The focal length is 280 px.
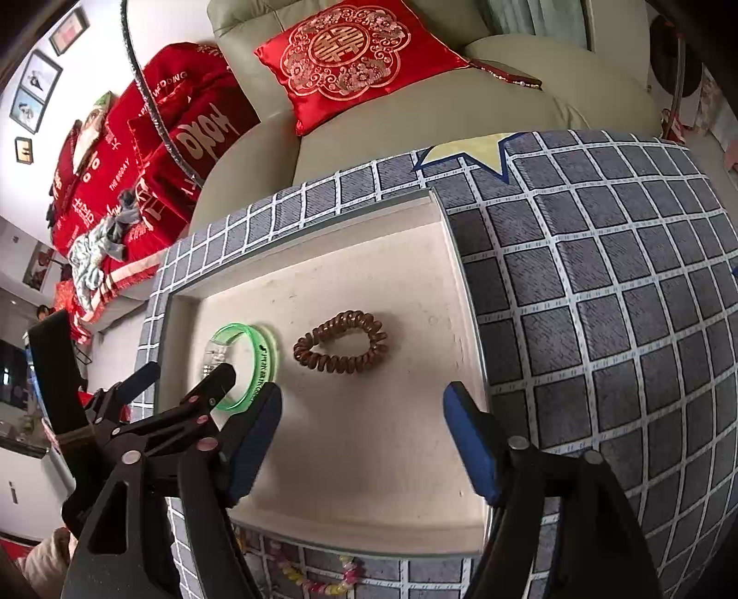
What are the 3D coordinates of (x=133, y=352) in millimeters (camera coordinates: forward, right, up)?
(1427, -1518, -256)

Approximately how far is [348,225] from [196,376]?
0.208 metres

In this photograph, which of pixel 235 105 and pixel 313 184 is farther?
pixel 235 105

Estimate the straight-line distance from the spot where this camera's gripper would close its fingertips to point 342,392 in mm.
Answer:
53

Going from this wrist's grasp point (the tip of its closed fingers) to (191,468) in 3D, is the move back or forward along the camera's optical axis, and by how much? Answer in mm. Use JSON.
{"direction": "back", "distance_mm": 69}

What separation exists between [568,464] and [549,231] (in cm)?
15.5

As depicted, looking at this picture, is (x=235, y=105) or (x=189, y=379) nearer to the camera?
(x=189, y=379)

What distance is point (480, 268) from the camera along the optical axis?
172mm

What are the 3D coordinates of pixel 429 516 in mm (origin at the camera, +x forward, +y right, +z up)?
(132, 40, -118)

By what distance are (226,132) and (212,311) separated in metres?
0.910

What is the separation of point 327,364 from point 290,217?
6.68 inches

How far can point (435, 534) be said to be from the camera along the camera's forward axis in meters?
0.120

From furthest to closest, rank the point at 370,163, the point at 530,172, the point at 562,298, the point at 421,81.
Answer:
1. the point at 421,81
2. the point at 370,163
3. the point at 530,172
4. the point at 562,298

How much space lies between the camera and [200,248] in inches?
13.12

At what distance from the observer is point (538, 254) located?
6.19 inches

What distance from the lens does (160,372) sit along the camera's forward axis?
0.738ft

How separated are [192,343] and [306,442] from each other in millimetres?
181

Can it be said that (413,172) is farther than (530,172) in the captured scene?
Yes

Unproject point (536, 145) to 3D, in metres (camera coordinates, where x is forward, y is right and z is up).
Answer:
(0.177, 0.150, 0.145)

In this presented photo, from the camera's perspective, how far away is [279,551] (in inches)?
6.16

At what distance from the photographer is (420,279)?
7.26 inches

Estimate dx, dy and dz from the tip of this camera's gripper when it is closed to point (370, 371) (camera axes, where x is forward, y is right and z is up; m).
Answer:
(0.046, 0.004, 0.001)

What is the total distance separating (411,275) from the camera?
188 millimetres

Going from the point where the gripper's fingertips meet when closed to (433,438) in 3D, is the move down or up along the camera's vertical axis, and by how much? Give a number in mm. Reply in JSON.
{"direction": "down", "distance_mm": 35}

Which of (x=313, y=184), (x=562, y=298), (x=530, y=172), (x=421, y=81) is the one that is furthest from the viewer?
(x=421, y=81)

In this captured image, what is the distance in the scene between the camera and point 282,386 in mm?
200

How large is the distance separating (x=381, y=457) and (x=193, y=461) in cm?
11.9
